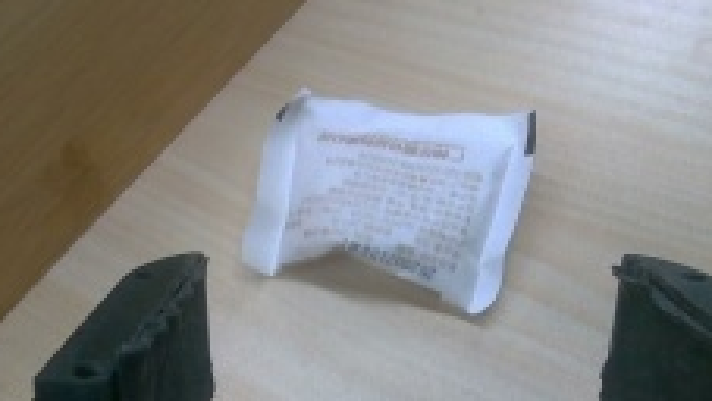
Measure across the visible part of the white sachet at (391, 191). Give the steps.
Physical size ≈ 6.0 cm
Opposite edges: (263, 166), (518, 216)
Apparent size = √((518 − 263)² + (216 − 166)²) = 260 px
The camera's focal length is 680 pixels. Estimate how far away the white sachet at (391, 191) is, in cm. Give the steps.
Distance = focal length × physical size ÷ apparent size = 680 × 6.0 ÷ 260 = 15.7 cm
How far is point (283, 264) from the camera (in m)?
0.161
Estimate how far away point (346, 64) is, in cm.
19.7
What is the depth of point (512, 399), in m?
0.137
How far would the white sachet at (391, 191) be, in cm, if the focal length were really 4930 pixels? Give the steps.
Distance = focal length × physical size ÷ apparent size = 4930 × 6.0 ÷ 260 = 113.8 cm
